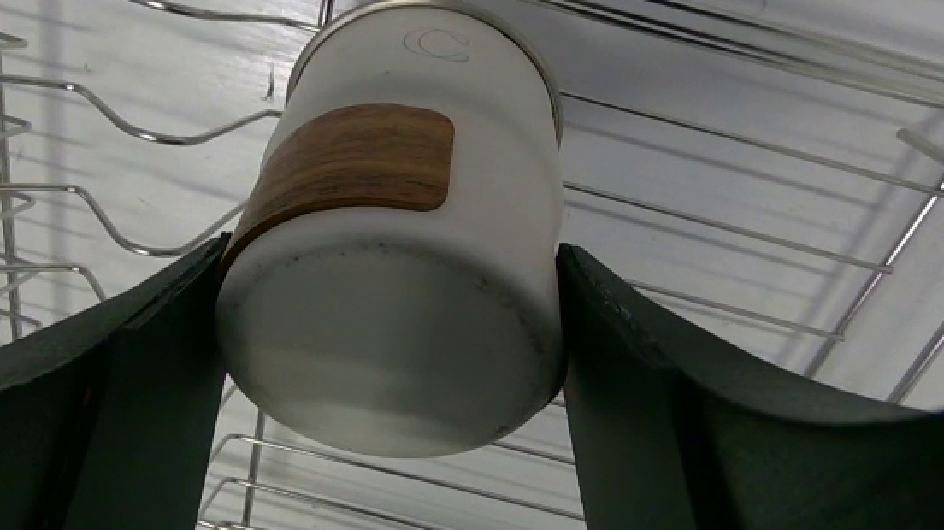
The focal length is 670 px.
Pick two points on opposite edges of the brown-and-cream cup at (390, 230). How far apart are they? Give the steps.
Real size ≈ 10.7 cm
Opposite edges: (390, 0), (390, 457)
Size in pixels = 457 - 0 = 457 px
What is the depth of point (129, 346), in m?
0.091
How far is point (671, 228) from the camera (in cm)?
24.4
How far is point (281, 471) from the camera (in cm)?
33.0
